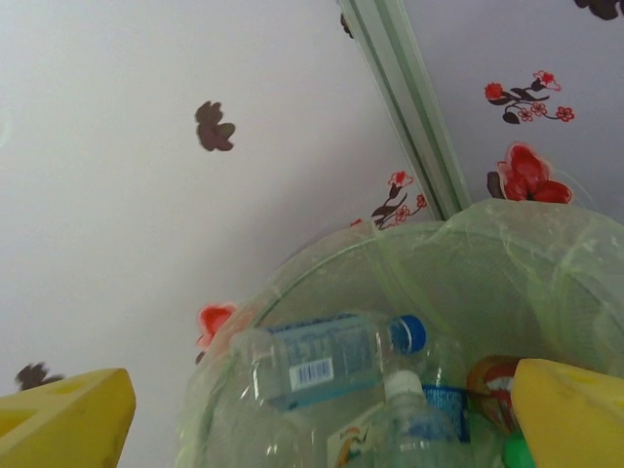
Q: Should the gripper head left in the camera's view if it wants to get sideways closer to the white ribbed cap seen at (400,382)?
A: no
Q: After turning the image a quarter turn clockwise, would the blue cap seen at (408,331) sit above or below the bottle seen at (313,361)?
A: below
